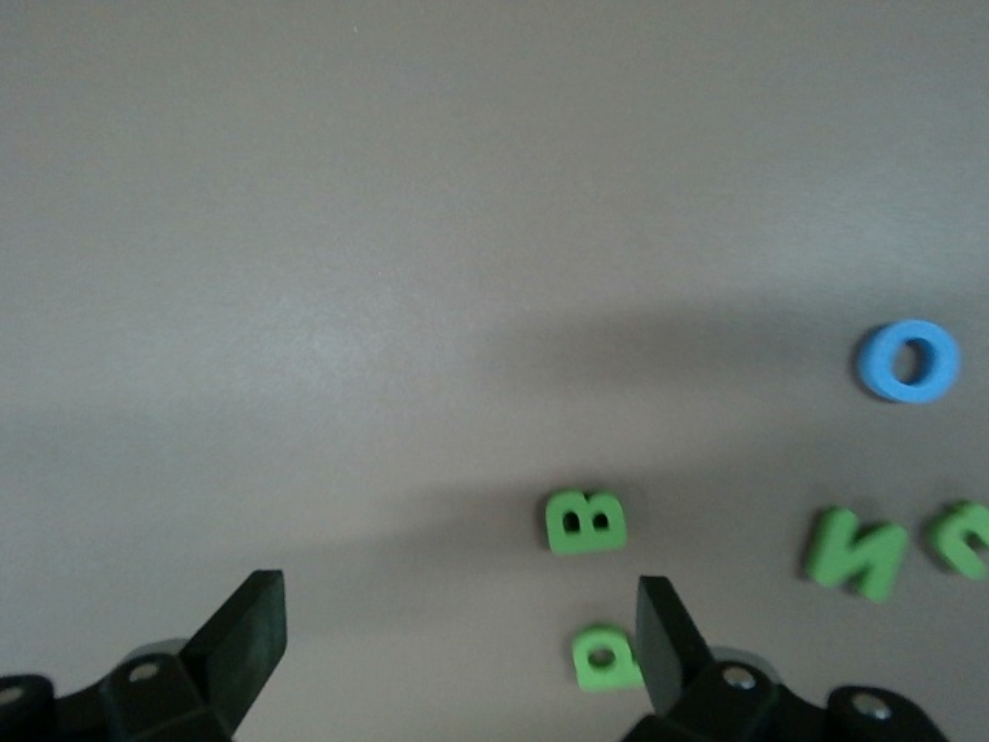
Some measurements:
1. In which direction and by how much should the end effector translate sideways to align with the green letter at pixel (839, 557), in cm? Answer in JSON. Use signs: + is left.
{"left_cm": -15.1}
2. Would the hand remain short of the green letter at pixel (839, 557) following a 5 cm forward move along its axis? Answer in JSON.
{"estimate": true}
